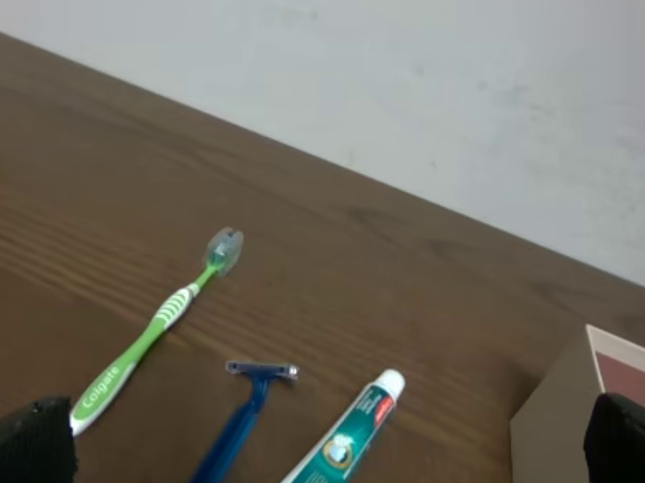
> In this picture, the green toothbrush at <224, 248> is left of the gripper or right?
I'd say left.
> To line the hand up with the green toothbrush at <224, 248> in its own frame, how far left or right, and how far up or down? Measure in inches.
Move 2.8 in left and 4.3 in down.
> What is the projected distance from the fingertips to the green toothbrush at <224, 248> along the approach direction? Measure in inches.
I'd say 11.0 in.
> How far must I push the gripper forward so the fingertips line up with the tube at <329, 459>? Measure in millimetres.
The tube at <329, 459> is 125 mm ahead.
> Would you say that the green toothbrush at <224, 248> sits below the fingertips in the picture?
No.
